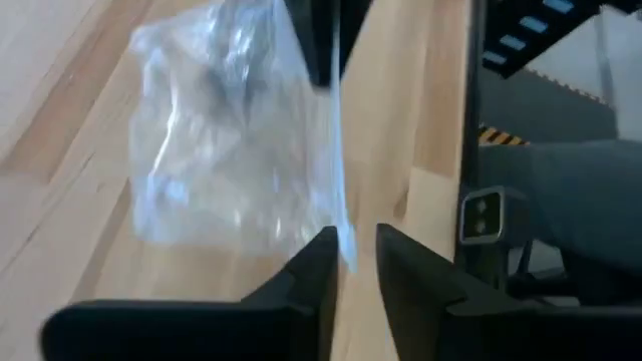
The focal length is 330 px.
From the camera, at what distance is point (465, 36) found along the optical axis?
15.32 inches

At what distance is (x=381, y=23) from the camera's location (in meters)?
0.355

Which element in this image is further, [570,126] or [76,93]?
[570,126]

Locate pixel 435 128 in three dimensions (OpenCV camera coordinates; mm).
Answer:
(115, -55, 330)

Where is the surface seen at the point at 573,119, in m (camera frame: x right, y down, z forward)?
(1.188, -0.301, 1.529)

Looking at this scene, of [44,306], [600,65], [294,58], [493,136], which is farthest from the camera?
[600,65]

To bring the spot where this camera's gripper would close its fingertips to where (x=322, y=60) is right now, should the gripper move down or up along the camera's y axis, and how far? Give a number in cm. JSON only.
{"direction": "up", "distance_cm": 7.8}

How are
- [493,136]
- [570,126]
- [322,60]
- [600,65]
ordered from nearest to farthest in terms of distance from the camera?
[322,60], [493,136], [570,126], [600,65]

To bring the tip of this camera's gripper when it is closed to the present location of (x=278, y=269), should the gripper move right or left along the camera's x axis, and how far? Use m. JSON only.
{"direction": "left", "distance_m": 0.044}

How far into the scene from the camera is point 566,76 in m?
1.659

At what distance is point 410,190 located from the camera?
299mm

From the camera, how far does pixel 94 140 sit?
0.234 m

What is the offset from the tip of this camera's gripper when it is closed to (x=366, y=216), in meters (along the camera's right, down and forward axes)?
(0.027, 0.009, 0.169)

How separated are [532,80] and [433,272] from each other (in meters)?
1.819

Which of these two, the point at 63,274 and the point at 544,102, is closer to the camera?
the point at 63,274

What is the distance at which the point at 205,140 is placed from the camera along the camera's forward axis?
0.847 feet

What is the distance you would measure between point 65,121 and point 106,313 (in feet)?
0.862

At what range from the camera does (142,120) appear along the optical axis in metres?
0.249

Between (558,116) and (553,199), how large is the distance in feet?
4.131

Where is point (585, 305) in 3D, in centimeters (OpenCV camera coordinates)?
(46.3, 21.6, 56.8)

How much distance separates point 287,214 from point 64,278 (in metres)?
0.151

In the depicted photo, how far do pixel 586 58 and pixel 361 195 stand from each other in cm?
215.9

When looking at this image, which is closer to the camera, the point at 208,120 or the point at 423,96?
the point at 208,120

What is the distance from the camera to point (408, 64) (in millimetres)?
347

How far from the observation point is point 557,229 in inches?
21.10

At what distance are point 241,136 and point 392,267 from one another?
0.211 metres

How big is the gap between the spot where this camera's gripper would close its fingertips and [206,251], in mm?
159
